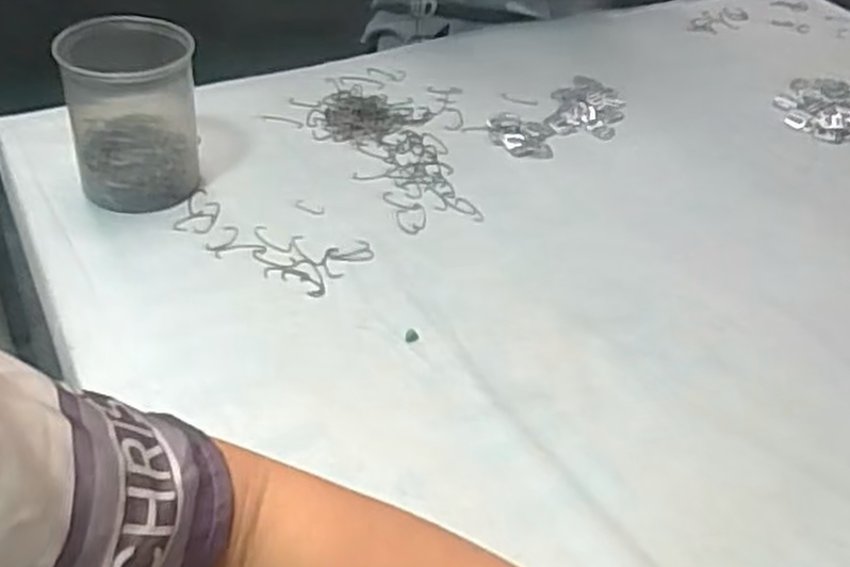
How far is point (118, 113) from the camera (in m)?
0.64
